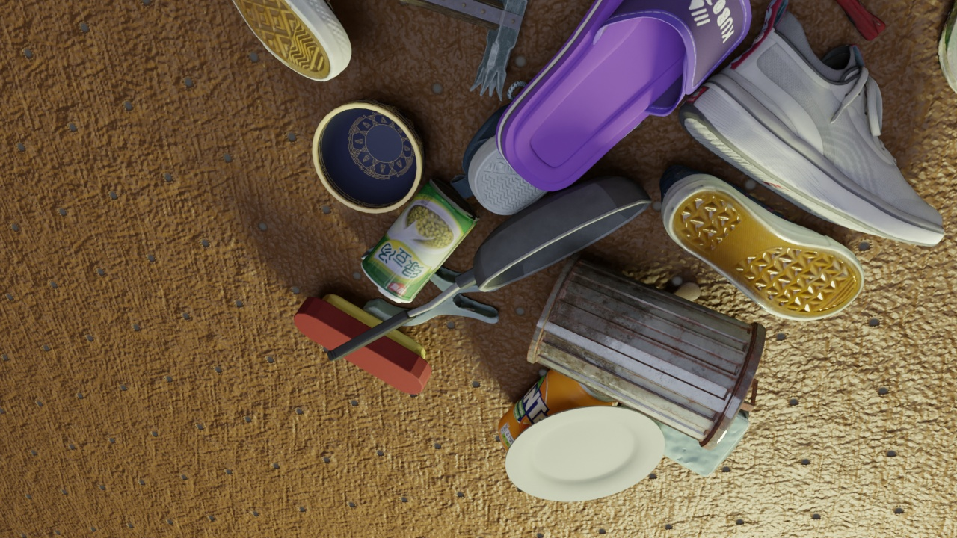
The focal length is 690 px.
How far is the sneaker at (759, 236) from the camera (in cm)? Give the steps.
Edges: (659, 182), (861, 290)
Actual span across the view ≈ 21.7 cm
Span in pixels = √((861 − 659)² + (290 − 182)²) = 229 px
Distance = focal length × actual span ÷ span in pixels = 690 × 21.7 ÷ 229 = 65.4 cm
